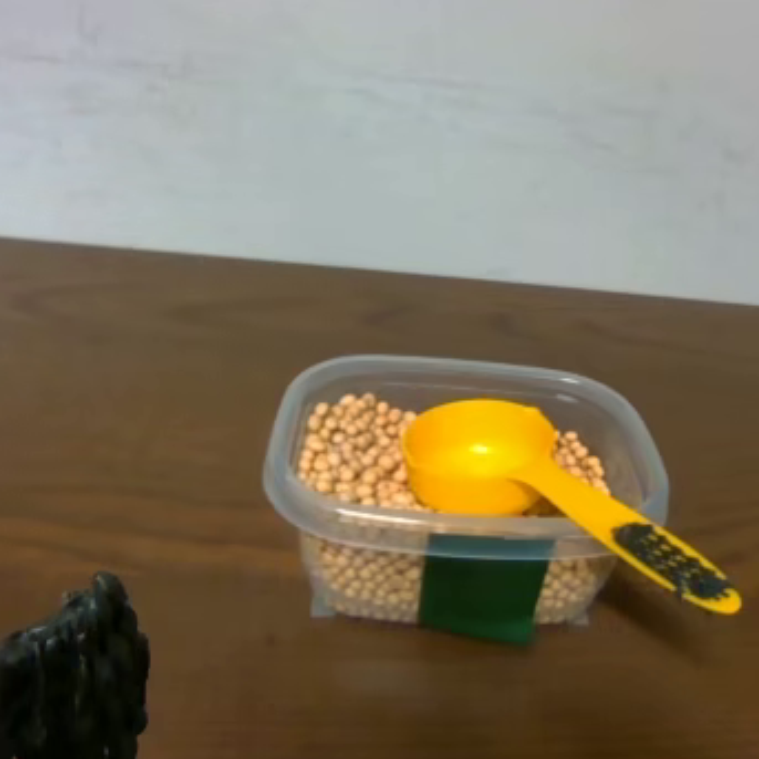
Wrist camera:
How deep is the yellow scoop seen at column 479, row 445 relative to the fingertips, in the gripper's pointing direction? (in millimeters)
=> Something like 198 millimeters.
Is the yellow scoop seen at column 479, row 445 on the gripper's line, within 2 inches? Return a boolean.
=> False
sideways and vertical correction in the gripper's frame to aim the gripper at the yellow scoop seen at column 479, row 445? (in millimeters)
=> Move the gripper 2 millimeters to the left and 78 millimeters down.
